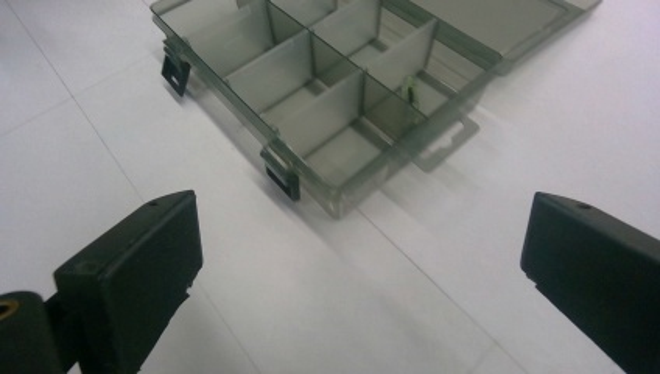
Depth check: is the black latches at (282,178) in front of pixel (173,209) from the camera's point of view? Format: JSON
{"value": false}

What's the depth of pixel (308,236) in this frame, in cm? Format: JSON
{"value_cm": 19.1}

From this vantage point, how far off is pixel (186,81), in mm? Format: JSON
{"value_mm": 229}

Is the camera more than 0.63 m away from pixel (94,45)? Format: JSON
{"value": false}

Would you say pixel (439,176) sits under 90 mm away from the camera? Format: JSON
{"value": false}

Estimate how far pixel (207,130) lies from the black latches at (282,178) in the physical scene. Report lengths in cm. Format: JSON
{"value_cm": 8.3}

